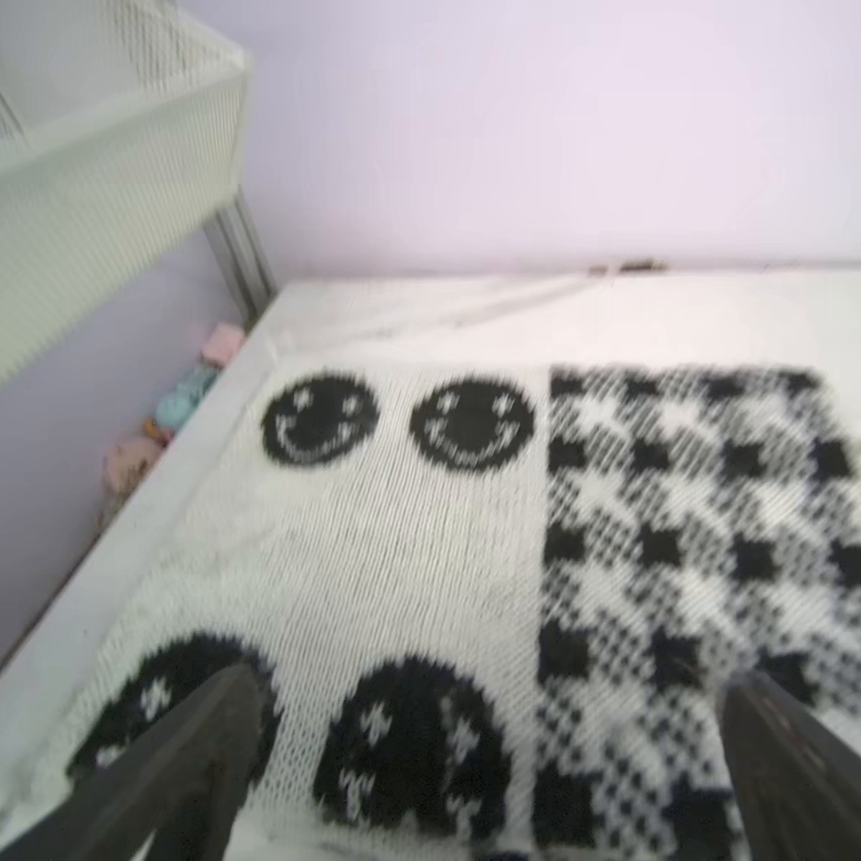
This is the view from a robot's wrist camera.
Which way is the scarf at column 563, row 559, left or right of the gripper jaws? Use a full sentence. To center on the scarf at column 563, row 559, the arm must translate right.
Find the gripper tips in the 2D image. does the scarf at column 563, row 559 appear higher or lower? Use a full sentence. The scarf at column 563, row 559 is higher in the 2D image.
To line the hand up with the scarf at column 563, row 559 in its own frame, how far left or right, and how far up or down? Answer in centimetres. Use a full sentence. The alignment correction needed for the scarf at column 563, row 559 in the end effector's frame is 3.2 centimetres right and 7.6 centimetres down.
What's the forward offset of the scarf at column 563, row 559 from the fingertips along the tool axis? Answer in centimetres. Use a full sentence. Only counting the approach direction, the scarf at column 563, row 559 is forward of the fingertip plane by 12.3 centimetres.
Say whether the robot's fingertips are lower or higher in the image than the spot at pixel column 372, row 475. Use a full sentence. The robot's fingertips are lower in the image.
